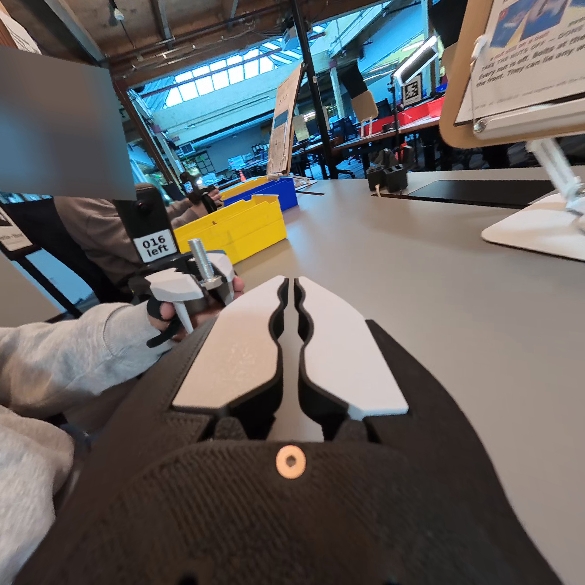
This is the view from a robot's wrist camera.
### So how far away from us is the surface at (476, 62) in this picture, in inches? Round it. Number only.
10

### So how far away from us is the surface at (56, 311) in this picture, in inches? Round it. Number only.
133

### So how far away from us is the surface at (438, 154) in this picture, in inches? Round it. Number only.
91

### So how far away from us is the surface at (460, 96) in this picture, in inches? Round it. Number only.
11

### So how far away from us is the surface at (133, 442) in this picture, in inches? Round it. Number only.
2

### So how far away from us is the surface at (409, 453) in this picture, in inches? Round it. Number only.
2

